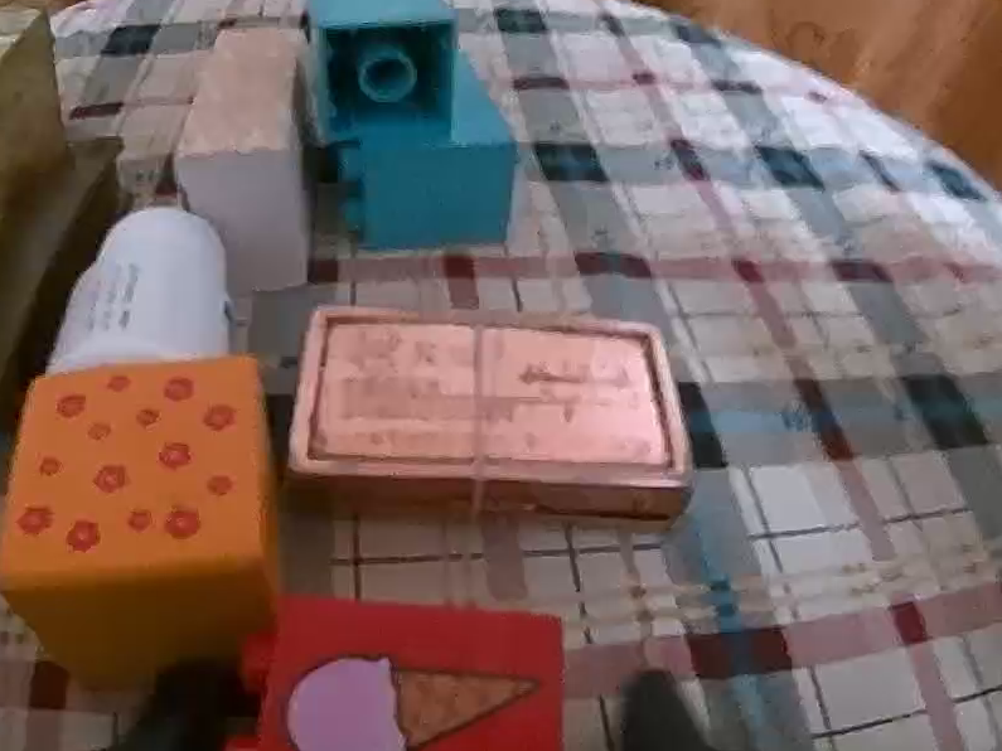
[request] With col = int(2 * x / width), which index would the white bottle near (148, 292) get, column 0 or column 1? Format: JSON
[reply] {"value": "column 0"}
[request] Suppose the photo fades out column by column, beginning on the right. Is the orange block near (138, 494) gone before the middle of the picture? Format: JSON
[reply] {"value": "no"}
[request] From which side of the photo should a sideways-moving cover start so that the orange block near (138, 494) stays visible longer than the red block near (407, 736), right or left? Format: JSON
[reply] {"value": "right"}
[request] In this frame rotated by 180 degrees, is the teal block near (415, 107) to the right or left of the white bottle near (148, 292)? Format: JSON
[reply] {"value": "left"}
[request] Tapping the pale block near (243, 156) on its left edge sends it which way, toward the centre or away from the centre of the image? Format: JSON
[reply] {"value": "toward the centre"}
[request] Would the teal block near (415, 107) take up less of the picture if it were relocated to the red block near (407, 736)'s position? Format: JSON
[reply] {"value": "no"}
